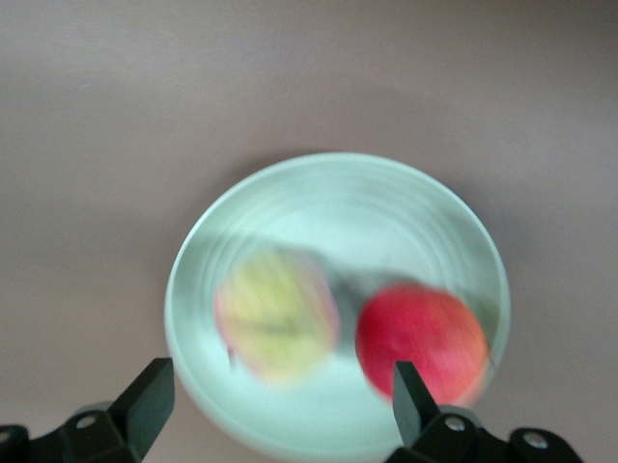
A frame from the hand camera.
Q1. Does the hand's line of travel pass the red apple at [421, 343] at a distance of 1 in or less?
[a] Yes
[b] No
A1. b

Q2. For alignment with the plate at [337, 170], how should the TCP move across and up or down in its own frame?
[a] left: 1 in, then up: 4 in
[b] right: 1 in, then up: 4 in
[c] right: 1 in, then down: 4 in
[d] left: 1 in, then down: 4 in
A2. b

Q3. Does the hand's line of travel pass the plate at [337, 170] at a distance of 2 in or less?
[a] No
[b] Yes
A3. a

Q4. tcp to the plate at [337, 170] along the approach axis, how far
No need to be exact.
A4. 3 in.

